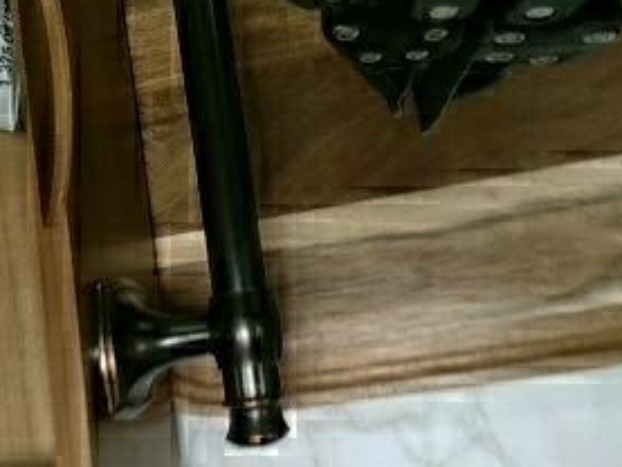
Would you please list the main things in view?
There is a dark metal bar with a flared mount, a grained wooden board, a marbled surface, light wooden parts on the left, and part of a black gripper at the top.
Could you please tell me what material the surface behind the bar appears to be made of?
Wood with visible grain
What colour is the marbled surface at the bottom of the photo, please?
White with faint grey veins
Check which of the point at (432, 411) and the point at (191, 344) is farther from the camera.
point at (432, 411)
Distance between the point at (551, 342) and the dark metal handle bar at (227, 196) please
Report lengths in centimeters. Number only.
16.2
